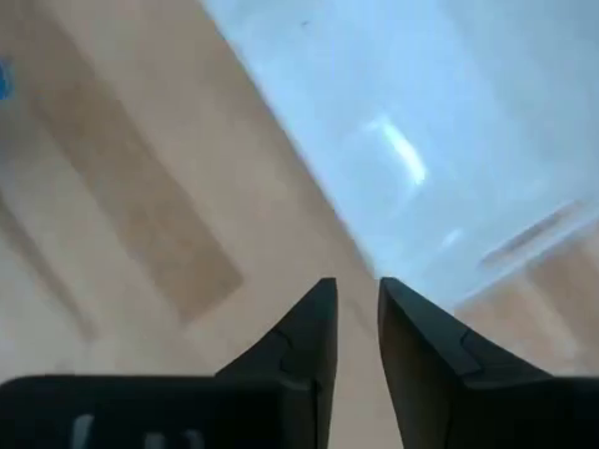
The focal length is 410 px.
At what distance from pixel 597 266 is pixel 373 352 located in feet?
0.43

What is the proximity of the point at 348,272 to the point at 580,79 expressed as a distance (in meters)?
0.17

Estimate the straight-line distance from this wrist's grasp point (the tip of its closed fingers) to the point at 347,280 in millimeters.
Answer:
122

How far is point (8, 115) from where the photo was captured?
0.844 feet

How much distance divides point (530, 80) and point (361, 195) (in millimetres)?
116

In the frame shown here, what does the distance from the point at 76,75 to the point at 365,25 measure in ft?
0.58

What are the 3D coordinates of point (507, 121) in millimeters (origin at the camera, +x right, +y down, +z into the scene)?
(118, -58, 222)

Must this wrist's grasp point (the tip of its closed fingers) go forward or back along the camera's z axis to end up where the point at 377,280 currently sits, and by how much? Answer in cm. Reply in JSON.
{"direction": "forward", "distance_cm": 11.9}

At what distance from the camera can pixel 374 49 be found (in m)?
0.23

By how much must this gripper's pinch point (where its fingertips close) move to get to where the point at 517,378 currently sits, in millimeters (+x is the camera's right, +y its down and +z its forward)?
(15, 3, -53)

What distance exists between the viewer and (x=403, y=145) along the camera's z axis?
0.750ft

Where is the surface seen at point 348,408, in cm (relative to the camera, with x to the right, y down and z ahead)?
(2.8, 10.3, 22.4)

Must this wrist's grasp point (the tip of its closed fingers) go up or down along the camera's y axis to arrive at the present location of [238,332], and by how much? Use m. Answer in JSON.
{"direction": "down", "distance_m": 0.043}

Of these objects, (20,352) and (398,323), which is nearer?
(398,323)

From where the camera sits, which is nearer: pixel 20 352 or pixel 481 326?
pixel 481 326

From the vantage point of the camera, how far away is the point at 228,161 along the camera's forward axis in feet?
0.79

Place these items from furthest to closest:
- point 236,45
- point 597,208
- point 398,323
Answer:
point 236,45, point 597,208, point 398,323

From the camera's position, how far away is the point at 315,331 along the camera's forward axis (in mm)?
73

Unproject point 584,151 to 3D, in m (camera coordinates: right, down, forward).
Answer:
(0.159, -0.041, 0.215)

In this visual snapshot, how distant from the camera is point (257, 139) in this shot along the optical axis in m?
0.24

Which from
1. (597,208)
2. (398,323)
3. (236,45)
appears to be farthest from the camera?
(236,45)

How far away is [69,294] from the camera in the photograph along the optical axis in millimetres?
246

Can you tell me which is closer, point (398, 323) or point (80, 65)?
point (398, 323)

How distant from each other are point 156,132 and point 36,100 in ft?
0.26

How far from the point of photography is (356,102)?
233 mm

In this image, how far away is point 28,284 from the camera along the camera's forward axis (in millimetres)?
249

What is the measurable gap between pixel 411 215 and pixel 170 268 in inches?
5.65
